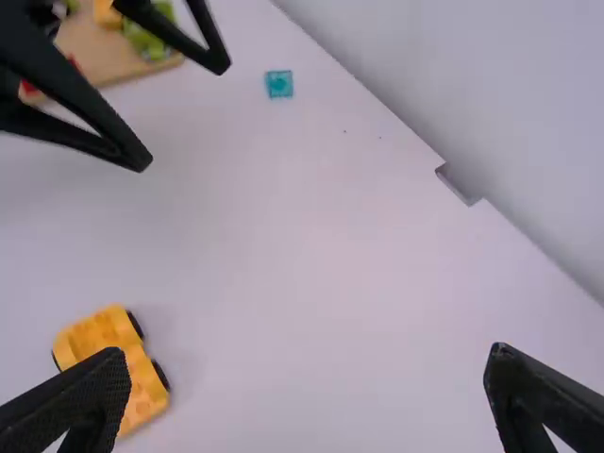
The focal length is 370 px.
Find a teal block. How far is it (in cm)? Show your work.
Location: (279, 85)
Edges: (265, 85), (294, 83)
Apparent size = sqrt((294 - 265)^2 + (85 - 83)^2) = 29 px
Real size ≈ 3.8 cm
Depth = focal length * real size / apparent size = 370 * 3.8 / 29 = 48.5 cm
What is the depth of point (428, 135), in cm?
52.2
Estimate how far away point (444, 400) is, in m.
0.329
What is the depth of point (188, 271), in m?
0.352
